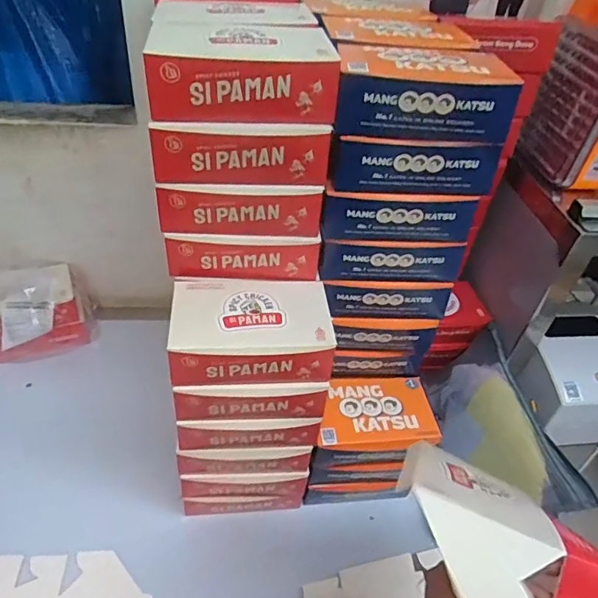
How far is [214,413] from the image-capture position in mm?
570

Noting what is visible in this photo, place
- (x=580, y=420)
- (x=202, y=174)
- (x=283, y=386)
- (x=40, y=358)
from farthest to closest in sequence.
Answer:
(x=40, y=358) → (x=580, y=420) → (x=283, y=386) → (x=202, y=174)

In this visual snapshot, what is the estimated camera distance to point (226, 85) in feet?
1.47

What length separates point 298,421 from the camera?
603mm

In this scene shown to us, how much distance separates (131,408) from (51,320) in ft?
0.77

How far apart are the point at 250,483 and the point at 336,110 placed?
0.49 m

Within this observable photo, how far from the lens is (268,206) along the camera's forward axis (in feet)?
1.74

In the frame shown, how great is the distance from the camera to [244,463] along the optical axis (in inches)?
25.62

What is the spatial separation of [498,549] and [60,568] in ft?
1.99

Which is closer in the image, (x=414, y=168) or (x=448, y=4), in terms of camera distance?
(x=414, y=168)

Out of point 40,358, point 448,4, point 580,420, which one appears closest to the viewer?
point 448,4

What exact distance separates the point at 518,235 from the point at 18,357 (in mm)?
897

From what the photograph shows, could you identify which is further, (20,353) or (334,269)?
(20,353)

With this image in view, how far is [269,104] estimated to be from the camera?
1.529ft

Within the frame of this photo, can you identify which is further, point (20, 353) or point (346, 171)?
point (20, 353)

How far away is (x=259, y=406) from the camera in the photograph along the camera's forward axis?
56.8 centimetres

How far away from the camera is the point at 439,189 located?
0.54m

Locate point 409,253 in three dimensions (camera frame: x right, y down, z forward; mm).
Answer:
(132, -54, 590)

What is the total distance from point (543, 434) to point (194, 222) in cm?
58.9

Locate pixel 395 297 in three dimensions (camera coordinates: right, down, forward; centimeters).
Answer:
(12.3, -0.2, 63.3)

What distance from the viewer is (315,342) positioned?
53.0cm

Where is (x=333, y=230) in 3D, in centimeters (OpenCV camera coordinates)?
(4.0, -7.9, 56.9)

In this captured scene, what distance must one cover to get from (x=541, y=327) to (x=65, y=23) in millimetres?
1082
